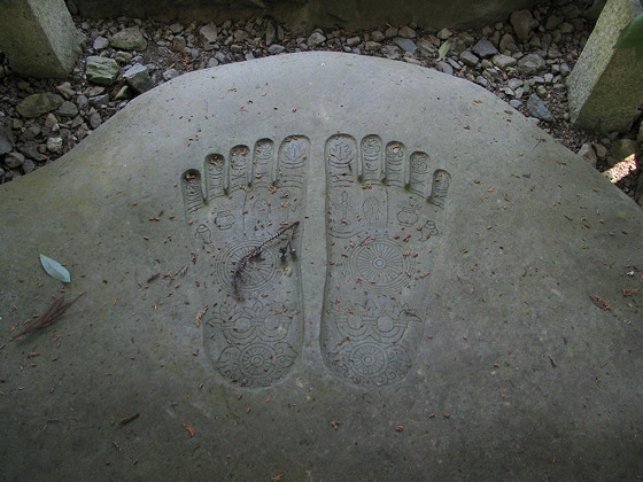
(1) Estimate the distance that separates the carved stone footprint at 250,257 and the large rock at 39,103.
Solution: The large rock at 39,103 lies at a distance from the carved stone footprint at 250,257 of about 2.3 feet.
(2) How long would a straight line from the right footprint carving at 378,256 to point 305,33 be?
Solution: Straight-line distance, the right footprint carving at 378,256 to point 305,33: 2.5 feet.
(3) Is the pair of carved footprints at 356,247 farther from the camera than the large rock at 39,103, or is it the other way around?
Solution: Of the pair the pair of carved footprints at 356,247 and the large rock at 39,103, the one farther out is the large rock.
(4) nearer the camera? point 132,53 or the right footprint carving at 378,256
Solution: Of point 132,53 and the right footprint carving at 378,256, the lower depth value goes to the right footprint carving at 378,256.
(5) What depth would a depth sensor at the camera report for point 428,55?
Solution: Relative to the camera, point 428,55 sits at a depth of 5.7 feet.
